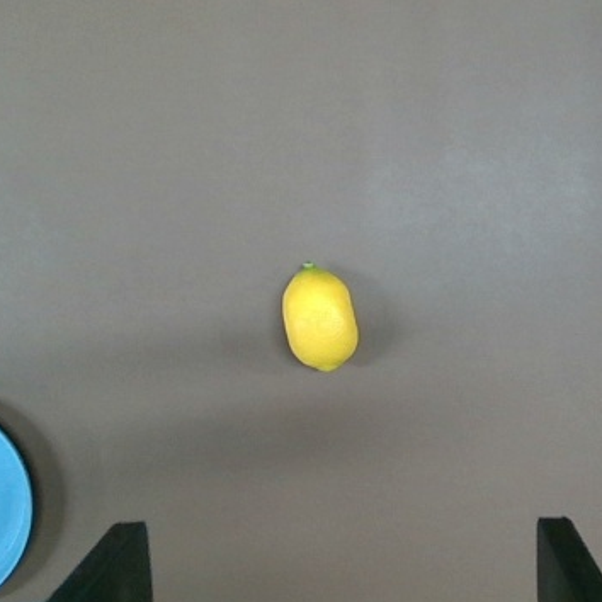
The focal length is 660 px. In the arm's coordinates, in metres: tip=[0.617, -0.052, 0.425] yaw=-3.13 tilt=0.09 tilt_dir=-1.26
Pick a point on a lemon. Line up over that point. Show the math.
Lemon: pixel (318, 310)
Going straight down, the gripper lands at: (385, 340)
Error right in the image ~ -0.051 m
Error up in the image ~ 0.031 m
Image right, in the arm's axes = (cos(yaw), sin(yaw)) = (cos(-3.13), sin(-3.13)) = (-1.000, -0.012)
Image up, in the arm's axes = (-sin(yaw), cos(yaw)) = (0.012, -1.000)
Move = error right * image right + error up * image up = -0.051 * (-1.000, -0.012) + 0.031 * (0.012, -1.000) = (0.051, -0.030) m
Goal = tip + move = (0.617, -0.052) + (0.051, -0.030) = (0.668, -0.082) m
Length of the move = sqrt(0.051**2 + (-0.030)**2) = 0.059 m
Lined up already (within 0.02 m)? 0.059 >= 0.02, so no
